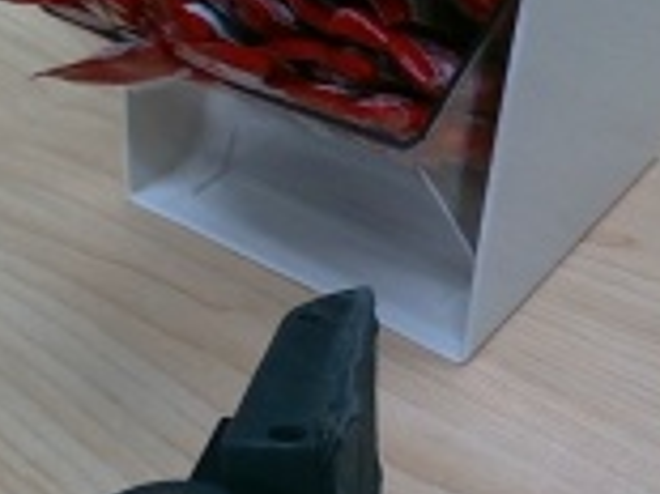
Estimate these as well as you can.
Is the camera closer to the surface at (125,261) than to the surface at (525,419)?
A. No
B. Yes
A
For the surface at (355,232) and the surface at (474,61), which is farther from the camera?
A. the surface at (474,61)
B. the surface at (355,232)
B
Verify: the surface at (138,249) has smaller depth from the camera than the surface at (517,376).
A. No
B. Yes
A
What is the Euclidean distance between the surface at (138,249) and the surface at (125,261)? In centimetres, please.
0.7 cm
Tell me the distance between the surface at (517,376) and the surface at (474,61).
A. 20.1 cm
B. 13.4 cm
C. 8.9 cm
C
Estimate depth: the surface at (606,313).
A. 76.0 cm
B. 15.6 cm
C. 26.4 cm
D. 44.8 cm
C
